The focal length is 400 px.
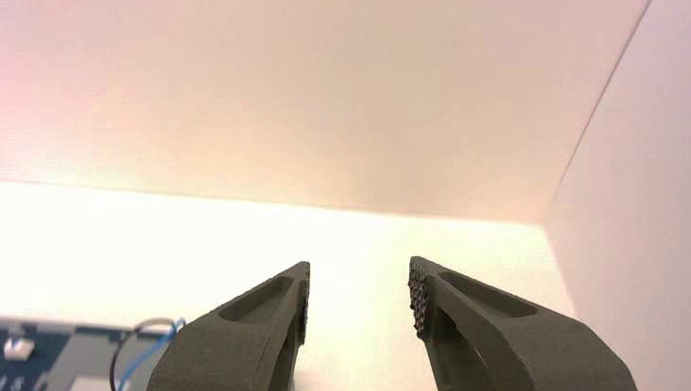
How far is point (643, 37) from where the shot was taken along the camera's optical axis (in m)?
0.422

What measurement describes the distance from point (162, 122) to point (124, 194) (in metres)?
0.163

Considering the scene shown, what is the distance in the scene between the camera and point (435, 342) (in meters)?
0.117

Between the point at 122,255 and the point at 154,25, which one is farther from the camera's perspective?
the point at 122,255

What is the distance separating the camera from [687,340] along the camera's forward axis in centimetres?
35.4

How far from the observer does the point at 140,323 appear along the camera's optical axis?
1.523ft

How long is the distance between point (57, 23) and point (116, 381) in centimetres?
41.1

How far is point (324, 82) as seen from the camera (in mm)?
488

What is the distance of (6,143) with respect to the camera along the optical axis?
1.918 ft

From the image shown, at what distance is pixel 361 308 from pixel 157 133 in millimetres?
366

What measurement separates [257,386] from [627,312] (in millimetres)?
478

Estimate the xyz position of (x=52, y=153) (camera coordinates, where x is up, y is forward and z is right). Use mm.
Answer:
(64, 591, -443)

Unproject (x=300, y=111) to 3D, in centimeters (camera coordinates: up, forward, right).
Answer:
(10.7, 51.6, -5.8)

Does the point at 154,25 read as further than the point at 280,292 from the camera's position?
Yes

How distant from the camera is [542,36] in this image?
441 mm

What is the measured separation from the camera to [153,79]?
500mm

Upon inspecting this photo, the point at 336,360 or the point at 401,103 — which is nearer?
the point at 336,360

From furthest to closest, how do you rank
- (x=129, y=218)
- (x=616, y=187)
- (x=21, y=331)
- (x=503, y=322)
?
1. (x=129, y=218)
2. (x=616, y=187)
3. (x=21, y=331)
4. (x=503, y=322)

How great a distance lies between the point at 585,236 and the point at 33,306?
0.686 m

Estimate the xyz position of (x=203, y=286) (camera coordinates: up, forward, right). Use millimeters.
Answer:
(-118, 506, -183)

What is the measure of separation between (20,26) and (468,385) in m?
0.611

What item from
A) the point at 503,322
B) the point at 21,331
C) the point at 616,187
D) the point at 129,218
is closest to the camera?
the point at 503,322

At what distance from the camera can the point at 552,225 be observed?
572mm
